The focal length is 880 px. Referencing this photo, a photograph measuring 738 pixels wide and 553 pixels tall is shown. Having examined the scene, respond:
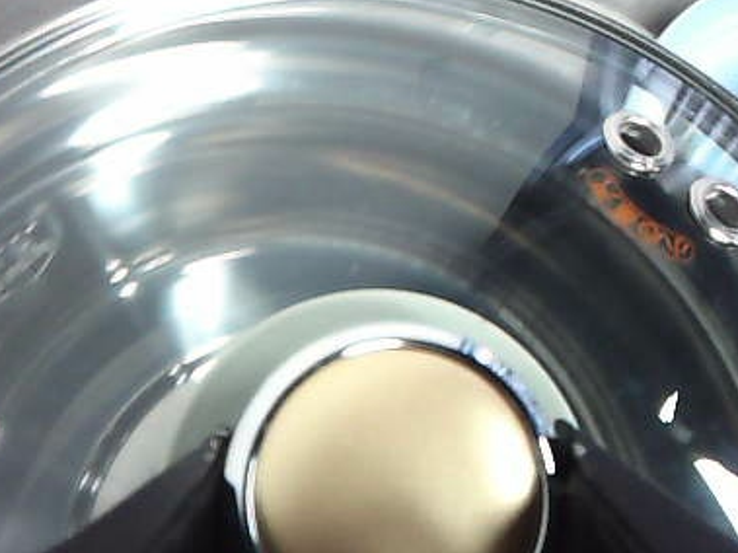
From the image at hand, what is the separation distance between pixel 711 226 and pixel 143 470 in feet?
0.39

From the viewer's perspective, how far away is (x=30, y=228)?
0.561 feet

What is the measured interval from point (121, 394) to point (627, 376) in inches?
4.09

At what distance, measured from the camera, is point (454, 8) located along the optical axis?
17.6cm

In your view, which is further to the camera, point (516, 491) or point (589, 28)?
point (589, 28)

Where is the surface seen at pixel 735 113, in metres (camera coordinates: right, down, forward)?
(0.072, -0.032, 0.173)

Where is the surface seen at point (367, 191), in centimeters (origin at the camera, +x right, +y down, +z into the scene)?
(0.0, -1.8, 18.8)

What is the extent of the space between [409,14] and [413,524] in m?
0.11

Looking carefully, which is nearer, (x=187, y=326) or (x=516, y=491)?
(x=516, y=491)

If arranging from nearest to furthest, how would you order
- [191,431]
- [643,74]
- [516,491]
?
[516,491] → [191,431] → [643,74]

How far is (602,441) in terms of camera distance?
179 mm

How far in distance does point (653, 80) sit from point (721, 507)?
0.09 m

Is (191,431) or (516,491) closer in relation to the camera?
(516,491)

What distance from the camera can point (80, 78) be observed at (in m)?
0.17

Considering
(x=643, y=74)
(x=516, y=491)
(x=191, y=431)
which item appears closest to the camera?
(x=516, y=491)

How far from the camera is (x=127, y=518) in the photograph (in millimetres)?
101

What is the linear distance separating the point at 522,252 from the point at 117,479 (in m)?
0.09

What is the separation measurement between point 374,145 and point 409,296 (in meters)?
0.06

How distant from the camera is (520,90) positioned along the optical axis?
7.02 inches

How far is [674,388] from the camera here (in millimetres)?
175

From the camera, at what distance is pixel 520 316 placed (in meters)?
0.19

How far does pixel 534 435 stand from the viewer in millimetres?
110

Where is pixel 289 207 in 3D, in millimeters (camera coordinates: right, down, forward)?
(-17, -15, 188)
